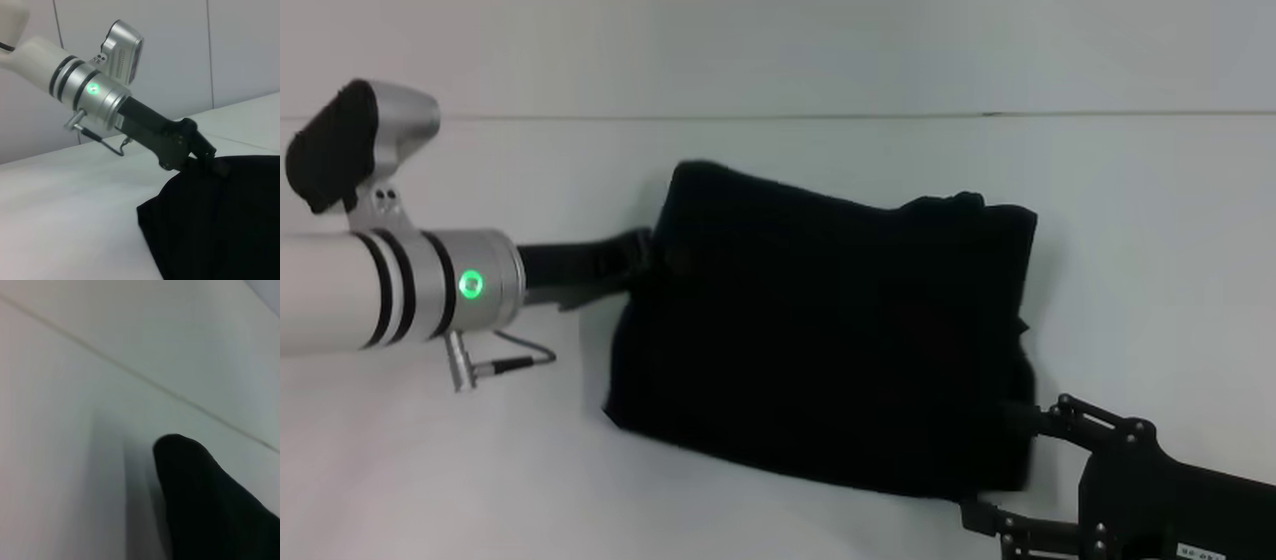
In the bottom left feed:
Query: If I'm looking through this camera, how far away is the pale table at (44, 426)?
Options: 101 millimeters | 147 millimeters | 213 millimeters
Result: 213 millimeters
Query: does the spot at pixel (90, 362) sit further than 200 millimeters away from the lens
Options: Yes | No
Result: Yes
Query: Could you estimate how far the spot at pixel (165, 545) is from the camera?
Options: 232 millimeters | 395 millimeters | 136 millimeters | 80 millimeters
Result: 232 millimeters
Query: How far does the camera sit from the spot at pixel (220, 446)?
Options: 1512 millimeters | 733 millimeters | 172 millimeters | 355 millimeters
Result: 355 millimeters
